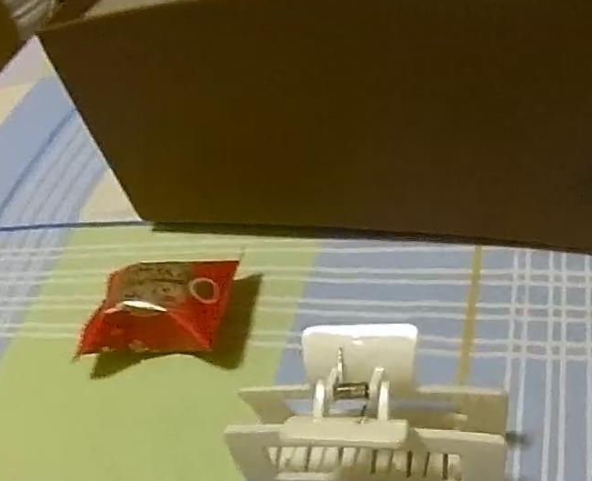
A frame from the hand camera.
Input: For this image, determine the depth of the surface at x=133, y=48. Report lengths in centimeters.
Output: 25.2 centimeters from the camera.
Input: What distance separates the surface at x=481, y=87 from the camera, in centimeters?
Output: 21.5 centimeters or so.
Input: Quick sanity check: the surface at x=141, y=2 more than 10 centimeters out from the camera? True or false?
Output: True.
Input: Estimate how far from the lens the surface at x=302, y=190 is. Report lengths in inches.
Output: Maybe 11.2 inches.
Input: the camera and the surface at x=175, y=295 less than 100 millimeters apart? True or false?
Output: False.
